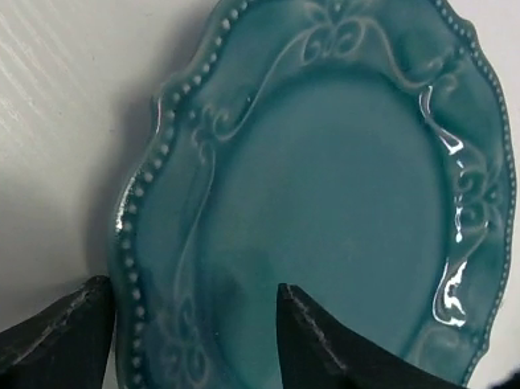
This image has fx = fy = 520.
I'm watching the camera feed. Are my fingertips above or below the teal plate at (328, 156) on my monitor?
below
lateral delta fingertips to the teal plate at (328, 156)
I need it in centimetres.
4.8 centimetres to the right
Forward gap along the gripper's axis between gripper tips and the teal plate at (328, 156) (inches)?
2.5 inches
